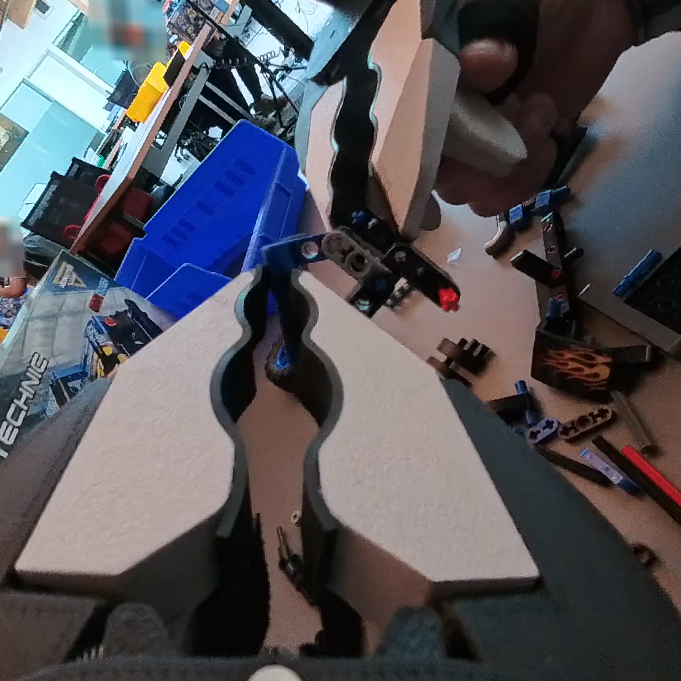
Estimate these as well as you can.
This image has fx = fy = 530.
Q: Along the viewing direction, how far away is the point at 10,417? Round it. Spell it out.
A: Thirty centimetres
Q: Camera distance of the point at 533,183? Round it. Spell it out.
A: Twenty-five centimetres
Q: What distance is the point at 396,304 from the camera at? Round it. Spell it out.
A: Thirty-eight centimetres
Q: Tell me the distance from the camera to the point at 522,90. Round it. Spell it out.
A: Twenty-three centimetres
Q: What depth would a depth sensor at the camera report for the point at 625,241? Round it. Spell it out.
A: Twenty-seven centimetres
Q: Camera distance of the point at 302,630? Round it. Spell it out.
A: Twenty-nine centimetres
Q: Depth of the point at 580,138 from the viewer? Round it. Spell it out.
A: Thirty-one centimetres
